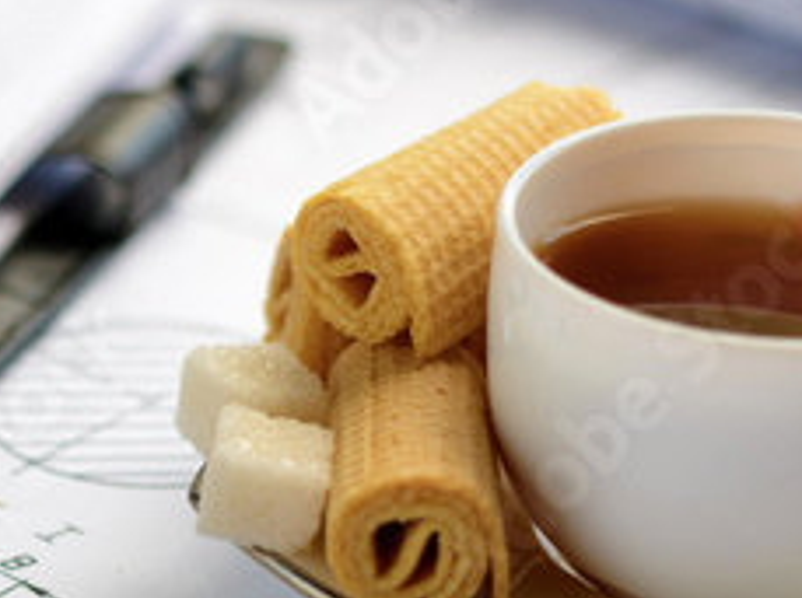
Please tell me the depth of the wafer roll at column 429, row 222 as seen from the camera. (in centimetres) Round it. 44 centimetres
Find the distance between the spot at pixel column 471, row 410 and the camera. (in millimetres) 435 millimetres
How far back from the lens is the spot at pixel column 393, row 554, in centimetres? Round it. 42 centimetres
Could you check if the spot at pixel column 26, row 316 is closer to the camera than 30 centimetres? no
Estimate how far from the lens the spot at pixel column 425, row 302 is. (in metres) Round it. 0.44 metres
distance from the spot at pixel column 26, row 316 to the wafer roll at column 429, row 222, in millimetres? 117 millimetres
